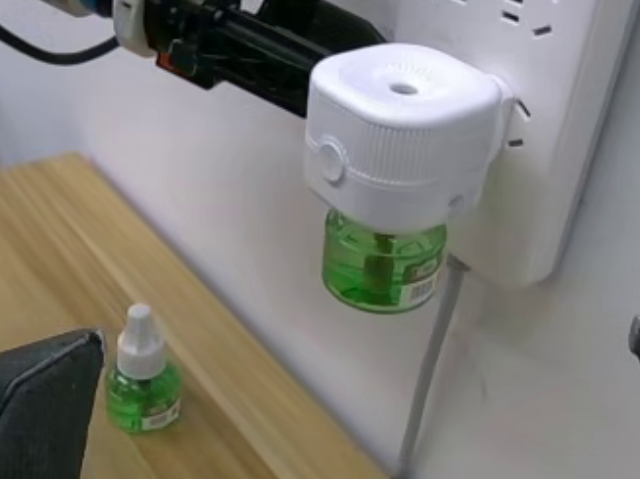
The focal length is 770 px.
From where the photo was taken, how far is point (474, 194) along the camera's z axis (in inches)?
10.05

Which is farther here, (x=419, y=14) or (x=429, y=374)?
(x=429, y=374)

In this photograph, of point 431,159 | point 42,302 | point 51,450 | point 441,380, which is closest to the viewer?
point 51,450

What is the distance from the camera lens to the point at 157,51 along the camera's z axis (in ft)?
1.034

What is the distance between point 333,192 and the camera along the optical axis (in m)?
0.247

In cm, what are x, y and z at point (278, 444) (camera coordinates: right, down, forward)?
(-2.7, 13.2, 48.6)

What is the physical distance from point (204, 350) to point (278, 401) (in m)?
0.072

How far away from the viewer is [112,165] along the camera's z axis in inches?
27.65

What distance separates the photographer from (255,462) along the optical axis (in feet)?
1.559

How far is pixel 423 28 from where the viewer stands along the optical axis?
0.280m

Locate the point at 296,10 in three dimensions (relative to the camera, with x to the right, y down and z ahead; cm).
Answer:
(-1.0, -9.2, 31.3)

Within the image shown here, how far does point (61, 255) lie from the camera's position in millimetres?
635

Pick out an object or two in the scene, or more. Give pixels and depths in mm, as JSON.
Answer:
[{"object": "heater", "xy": [400, 137], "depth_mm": 226}]

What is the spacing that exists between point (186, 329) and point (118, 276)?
8.6 centimetres

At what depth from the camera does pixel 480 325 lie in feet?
1.216

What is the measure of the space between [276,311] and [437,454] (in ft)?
0.518

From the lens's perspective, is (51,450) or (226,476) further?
(226,476)

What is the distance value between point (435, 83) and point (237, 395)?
1.080 ft
